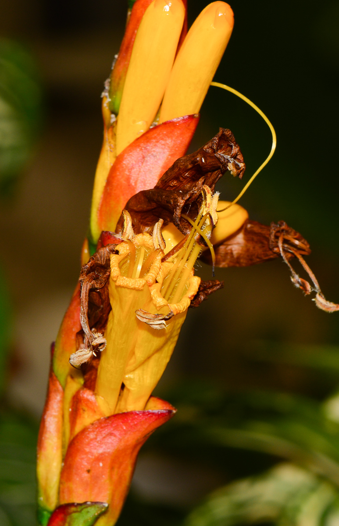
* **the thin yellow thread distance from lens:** 5 inches
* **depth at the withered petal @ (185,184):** 5 inches
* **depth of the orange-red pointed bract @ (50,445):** 6 inches
